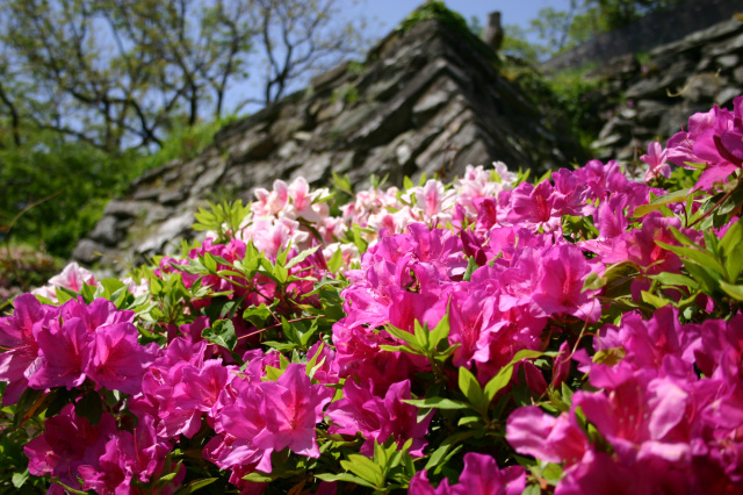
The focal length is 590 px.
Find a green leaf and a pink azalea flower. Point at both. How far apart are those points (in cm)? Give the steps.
Green leaf: at (694, 256), depth ~ 42.3 cm
Pink azalea flower: at (293, 411), depth ~ 45.1 cm
Offset across the image ~ 31.5 cm
Depth offset = 45.1 - 42.3 = 2.8 cm
Total distance = sqrt(offset across the image**2 + depth offset**2) = sqrt(31.5**2 + 2.8**2) = 31.6 cm
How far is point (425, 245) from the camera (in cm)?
52.0
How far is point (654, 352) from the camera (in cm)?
41.2
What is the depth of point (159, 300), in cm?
60.6
